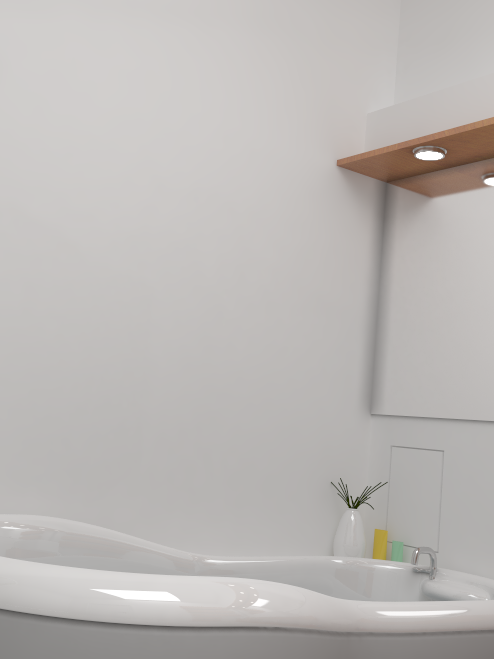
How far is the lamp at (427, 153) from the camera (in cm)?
300.0
